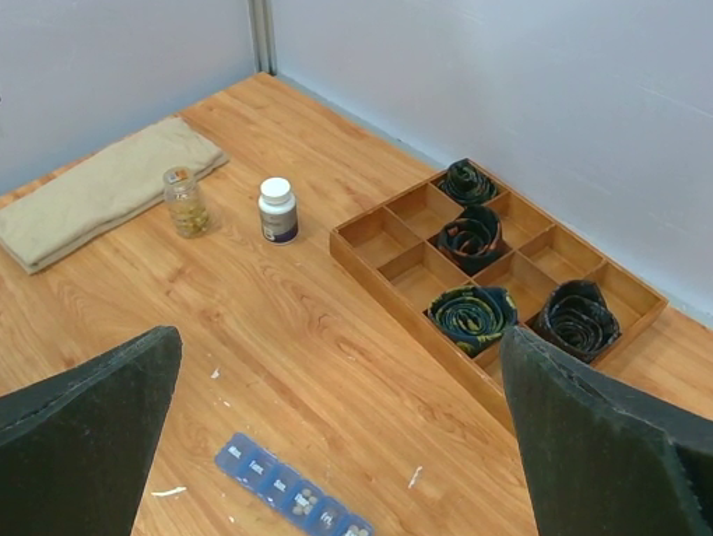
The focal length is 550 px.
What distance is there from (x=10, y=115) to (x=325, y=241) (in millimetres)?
503

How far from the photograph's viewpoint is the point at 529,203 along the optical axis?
30.36 inches

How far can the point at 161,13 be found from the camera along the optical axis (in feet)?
2.90

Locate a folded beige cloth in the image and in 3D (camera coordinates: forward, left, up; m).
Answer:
(101, 191), at (0.796, 0.373, 0.113)

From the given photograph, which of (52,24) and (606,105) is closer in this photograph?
(606,105)

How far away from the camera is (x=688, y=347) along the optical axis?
2.188 feet

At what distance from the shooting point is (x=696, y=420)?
0.09 m

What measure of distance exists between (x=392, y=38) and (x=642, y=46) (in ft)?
1.23

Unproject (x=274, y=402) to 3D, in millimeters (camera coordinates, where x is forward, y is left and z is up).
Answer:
(609, 91, -150)

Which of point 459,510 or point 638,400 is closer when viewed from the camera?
point 638,400

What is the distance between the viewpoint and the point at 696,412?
610mm

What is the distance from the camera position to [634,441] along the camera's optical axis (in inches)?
3.05

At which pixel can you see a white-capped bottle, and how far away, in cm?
[277, 210], 72.1 cm

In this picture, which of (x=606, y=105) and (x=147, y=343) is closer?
(x=147, y=343)

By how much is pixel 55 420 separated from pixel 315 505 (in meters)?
0.47

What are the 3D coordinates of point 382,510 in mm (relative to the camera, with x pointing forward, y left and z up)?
(534, -26, -239)

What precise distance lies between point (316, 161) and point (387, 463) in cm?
50.6

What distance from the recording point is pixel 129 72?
898 millimetres

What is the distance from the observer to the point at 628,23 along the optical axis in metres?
0.59
